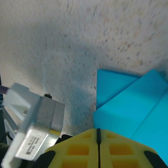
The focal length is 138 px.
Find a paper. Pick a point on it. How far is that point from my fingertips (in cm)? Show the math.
Where the fingertips would meet: pixel (99, 136), depth ≈ 9.3 cm
Paper: pixel (142, 105), depth ≈ 12.8 cm
Ahead = object depth - fingertip depth = 12.8 - 9.3 = 3.5 cm
Right of the fingertips ≈ 4.1 cm
Down from the fingertips ≈ -1.6 cm
Total distance = √(ahead² + right² + down²) = √(3.5² + 4.1² + (-1.6)²) = 5.6 cm
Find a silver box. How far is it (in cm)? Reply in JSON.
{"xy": [33, 129], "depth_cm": 10.1}
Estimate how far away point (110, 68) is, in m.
0.152
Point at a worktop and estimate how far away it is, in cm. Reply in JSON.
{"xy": [89, 35], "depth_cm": 16.6}
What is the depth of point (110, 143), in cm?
6.9
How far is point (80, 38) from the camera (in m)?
0.178
